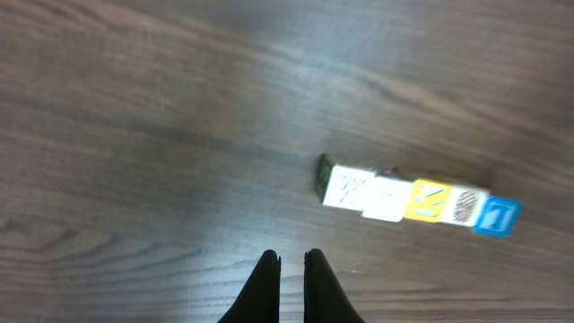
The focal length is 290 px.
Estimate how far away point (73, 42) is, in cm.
18.2
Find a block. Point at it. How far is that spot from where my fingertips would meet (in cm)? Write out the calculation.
Where the fingertips would meet: pixel (285, 265), depth ≈ 9.5 cm
Block: pixel (500, 211), depth ≈ 21.7 cm
Forward = object depth − fingertip depth = 21.7 − 9.5 = 12.2 cm
Right of the fingertips ≈ 16.1 cm
Down from the fingertips ≈ 0.3 cm
Total distance = √(forward² + right² + down²) = √(12.2² + 16.1² + 0.3²) = 20.2 cm
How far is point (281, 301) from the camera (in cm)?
25.2
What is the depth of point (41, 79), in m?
0.185
